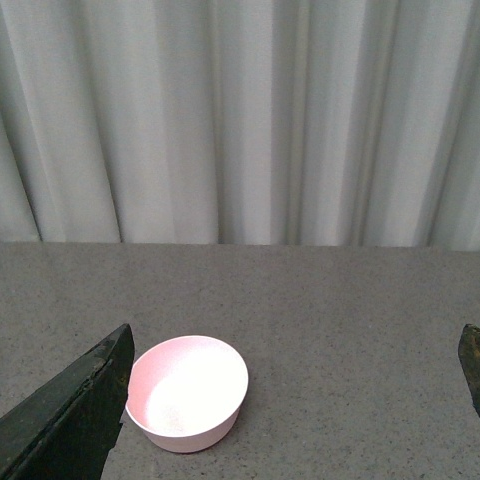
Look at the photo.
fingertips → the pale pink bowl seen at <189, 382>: 378 millimetres
